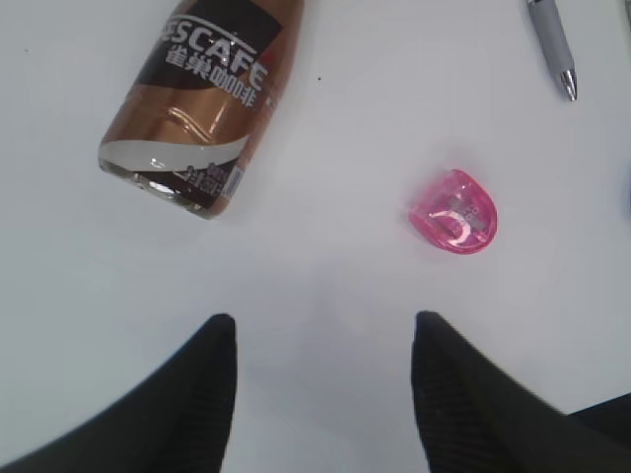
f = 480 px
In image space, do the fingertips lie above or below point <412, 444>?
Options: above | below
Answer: above
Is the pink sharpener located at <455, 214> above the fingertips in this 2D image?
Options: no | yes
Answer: yes
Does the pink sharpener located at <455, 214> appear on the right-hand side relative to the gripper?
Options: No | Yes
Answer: Yes
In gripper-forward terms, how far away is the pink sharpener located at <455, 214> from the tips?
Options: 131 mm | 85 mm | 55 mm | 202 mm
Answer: 131 mm
